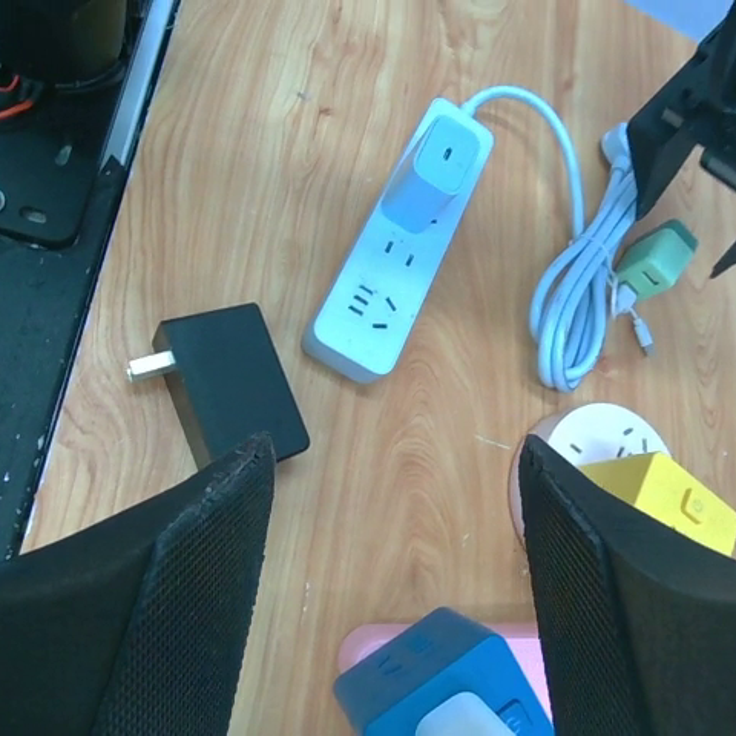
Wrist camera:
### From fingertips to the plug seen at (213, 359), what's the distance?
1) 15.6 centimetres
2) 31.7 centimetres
1

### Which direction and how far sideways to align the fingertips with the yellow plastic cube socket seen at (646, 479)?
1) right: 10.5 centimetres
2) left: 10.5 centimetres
1

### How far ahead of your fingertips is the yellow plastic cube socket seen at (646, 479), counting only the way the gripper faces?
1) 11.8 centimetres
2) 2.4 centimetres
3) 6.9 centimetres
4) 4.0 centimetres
3

